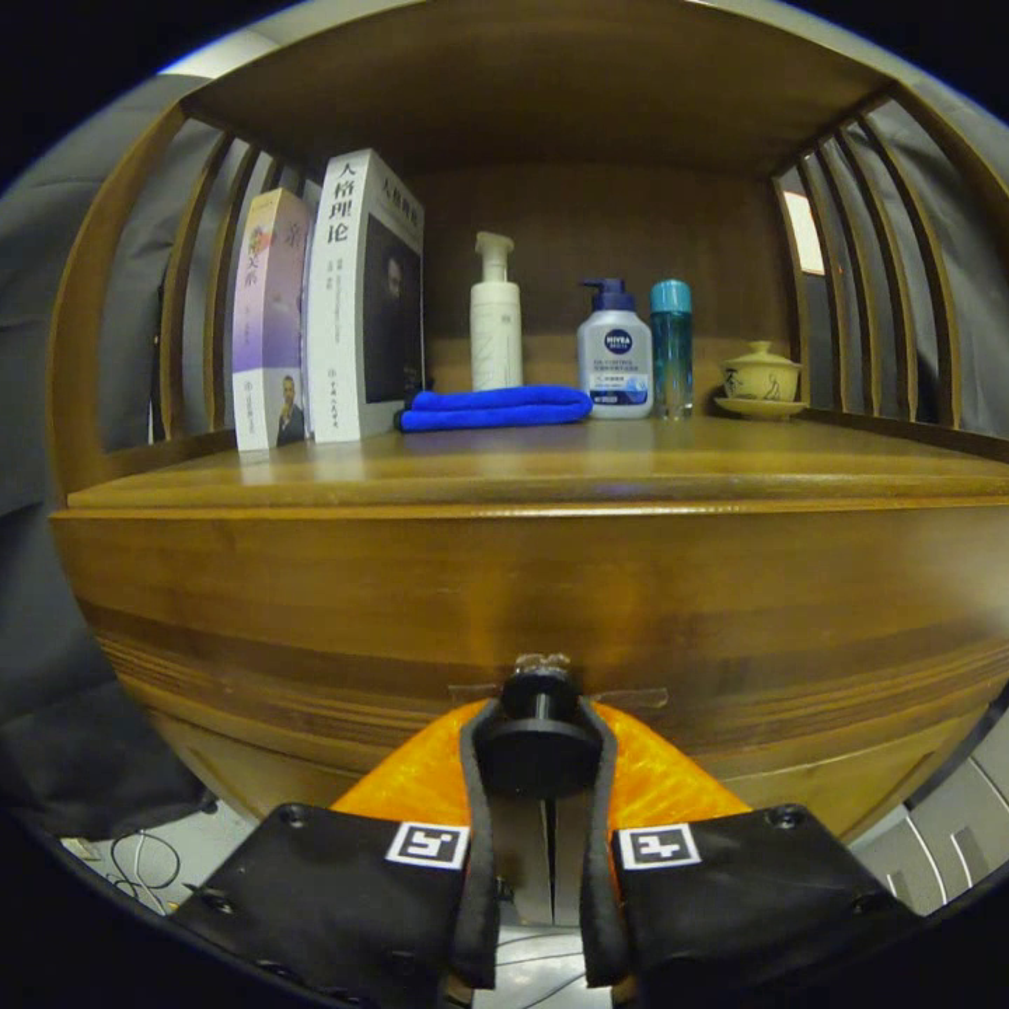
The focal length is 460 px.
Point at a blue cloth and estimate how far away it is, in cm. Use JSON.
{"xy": [534, 404], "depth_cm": 30.2}
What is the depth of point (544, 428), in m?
0.282
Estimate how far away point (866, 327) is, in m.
0.283
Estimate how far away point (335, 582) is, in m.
0.133
